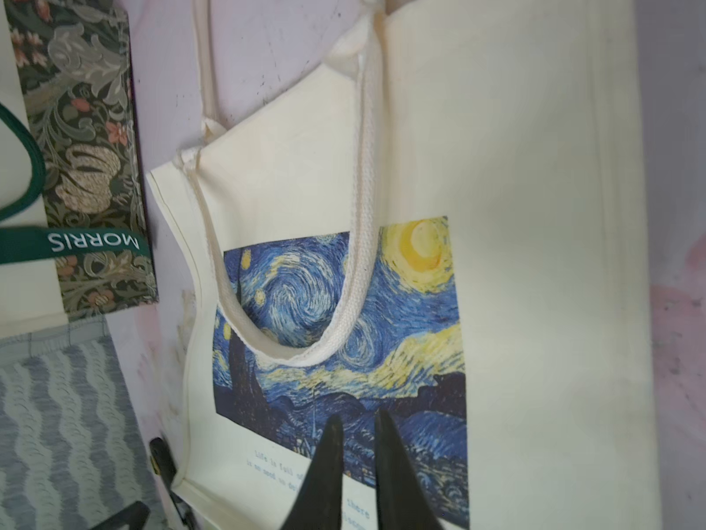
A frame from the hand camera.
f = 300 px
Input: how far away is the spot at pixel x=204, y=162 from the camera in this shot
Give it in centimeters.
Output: 25.3 cm
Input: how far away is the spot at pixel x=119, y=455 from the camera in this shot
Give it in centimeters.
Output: 62.5 cm
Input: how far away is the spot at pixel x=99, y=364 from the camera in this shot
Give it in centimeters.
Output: 64.5 cm
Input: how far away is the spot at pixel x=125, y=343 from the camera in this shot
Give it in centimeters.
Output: 58.2 cm
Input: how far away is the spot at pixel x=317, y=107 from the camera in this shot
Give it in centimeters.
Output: 17.7 cm
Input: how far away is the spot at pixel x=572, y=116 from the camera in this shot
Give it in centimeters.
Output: 11.6 cm
